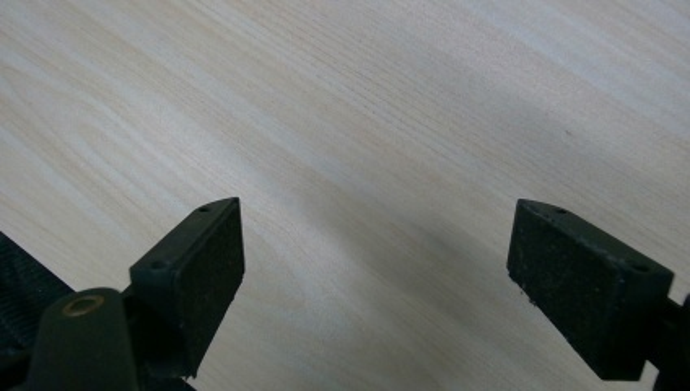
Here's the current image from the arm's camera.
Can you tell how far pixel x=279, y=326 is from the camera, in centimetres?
Somewhere near 14.9 centimetres.
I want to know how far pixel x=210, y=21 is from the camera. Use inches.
Around 5.8 inches.
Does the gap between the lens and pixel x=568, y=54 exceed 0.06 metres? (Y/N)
Y
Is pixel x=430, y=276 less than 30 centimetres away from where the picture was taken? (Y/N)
Y
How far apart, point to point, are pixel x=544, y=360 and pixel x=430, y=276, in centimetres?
Looks like 5.2 centimetres.
